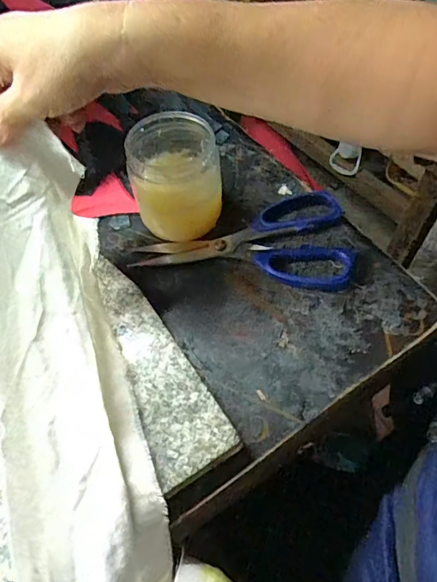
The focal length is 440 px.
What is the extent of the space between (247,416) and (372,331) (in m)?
0.115

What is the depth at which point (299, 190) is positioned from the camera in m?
0.415

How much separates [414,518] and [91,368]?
23.9cm

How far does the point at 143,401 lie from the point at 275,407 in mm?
92

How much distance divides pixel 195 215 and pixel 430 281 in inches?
33.60

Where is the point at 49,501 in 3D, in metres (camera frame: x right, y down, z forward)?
(-0.095, 0.119, 0.247)

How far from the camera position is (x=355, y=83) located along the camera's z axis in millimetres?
246

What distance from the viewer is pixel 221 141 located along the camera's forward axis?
1.506ft

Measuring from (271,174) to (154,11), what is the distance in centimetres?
22.0

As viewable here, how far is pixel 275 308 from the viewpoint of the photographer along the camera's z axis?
349 mm

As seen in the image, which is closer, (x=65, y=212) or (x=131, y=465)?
(x=131, y=465)

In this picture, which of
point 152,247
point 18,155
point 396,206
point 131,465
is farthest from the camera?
point 396,206

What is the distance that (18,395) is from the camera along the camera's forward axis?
10.04 inches

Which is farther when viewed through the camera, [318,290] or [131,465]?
[318,290]

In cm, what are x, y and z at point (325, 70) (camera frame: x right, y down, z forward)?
(6.0, -12.2, 24.3)

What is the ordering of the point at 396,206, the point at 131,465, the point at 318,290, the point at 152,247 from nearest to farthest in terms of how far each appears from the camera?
the point at 131,465, the point at 318,290, the point at 152,247, the point at 396,206

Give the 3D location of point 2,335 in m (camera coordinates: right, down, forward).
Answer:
(-0.129, 0.026, 0.260)

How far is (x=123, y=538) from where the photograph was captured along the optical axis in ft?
0.825

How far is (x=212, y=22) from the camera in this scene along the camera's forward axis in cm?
23.5

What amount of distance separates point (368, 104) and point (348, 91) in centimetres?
1.5

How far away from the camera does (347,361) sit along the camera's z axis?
320 millimetres

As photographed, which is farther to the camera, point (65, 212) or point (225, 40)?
point (65, 212)

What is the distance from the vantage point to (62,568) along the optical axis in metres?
0.240
